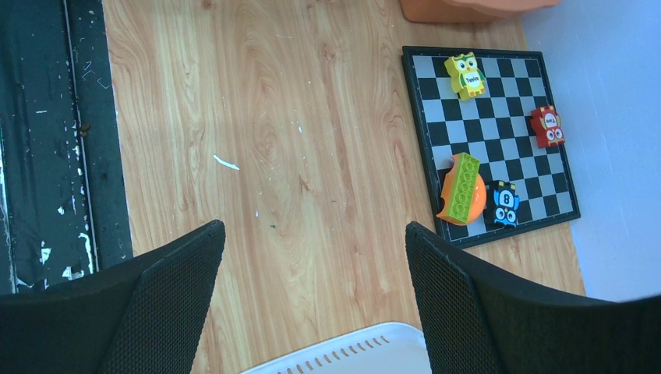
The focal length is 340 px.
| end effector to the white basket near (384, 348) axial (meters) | 0.035 |
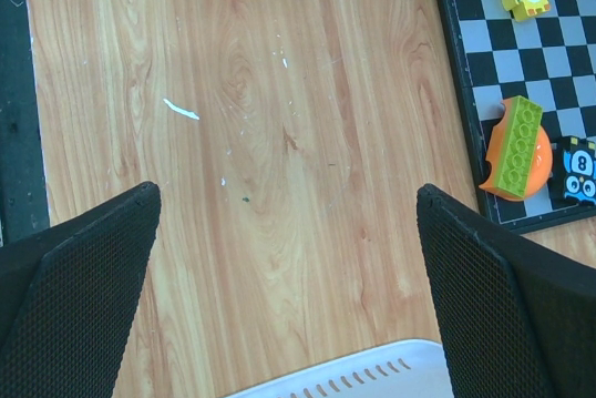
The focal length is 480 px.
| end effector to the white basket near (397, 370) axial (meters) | 0.031 |
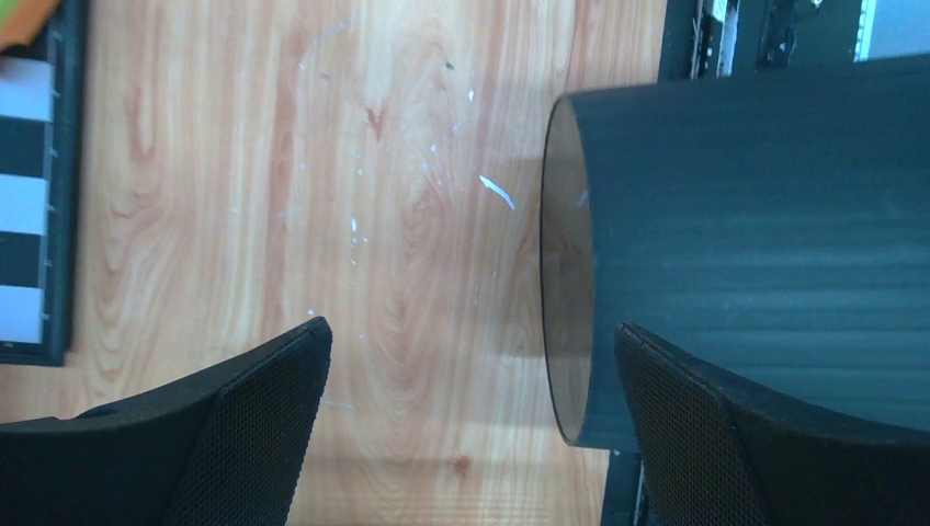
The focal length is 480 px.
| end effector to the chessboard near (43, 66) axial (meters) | 0.200 |
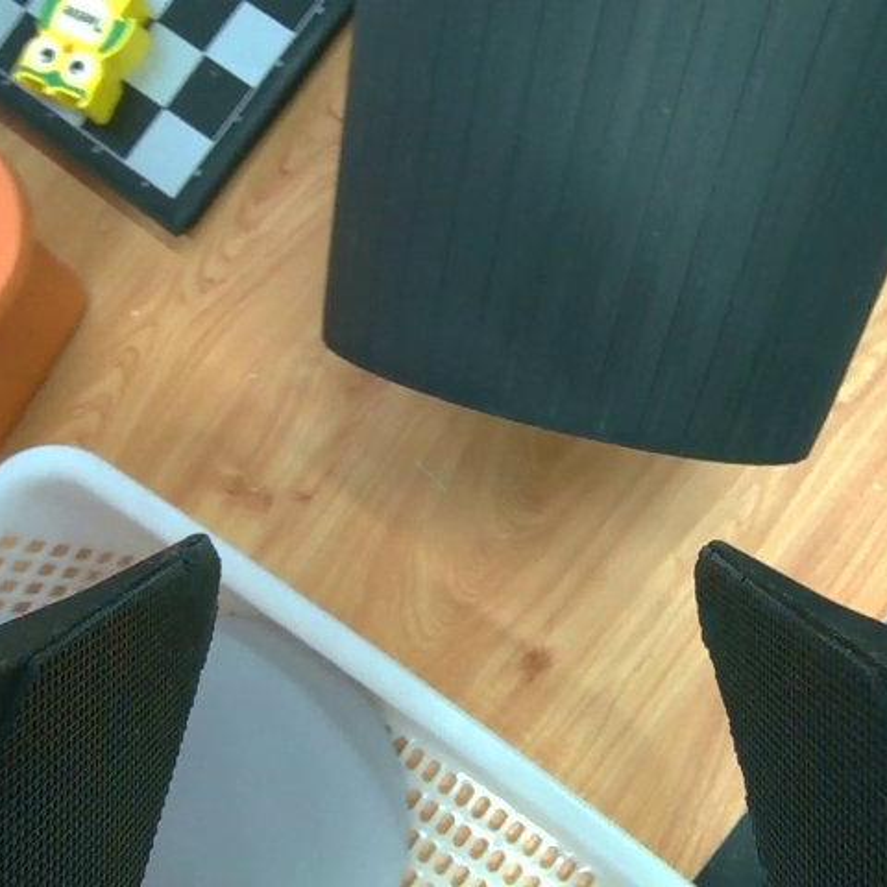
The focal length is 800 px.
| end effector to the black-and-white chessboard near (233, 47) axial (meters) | 0.346 |
